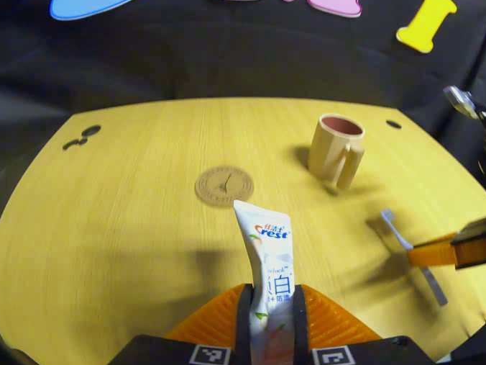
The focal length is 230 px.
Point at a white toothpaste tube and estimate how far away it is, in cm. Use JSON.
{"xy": [269, 263], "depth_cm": 12.9}
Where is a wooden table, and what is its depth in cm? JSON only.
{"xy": [118, 241], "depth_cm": 23.8}
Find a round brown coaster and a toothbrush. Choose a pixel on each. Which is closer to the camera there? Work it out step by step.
Round brown coaster: pixel (223, 185), depth ≈ 34.4 cm
Toothbrush: pixel (433, 282), depth ≈ 24.1 cm
Comparison: 24.1 < 34.4
Answer: toothbrush
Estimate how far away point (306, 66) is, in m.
0.52
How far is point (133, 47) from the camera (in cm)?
35.2
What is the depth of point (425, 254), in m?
0.23
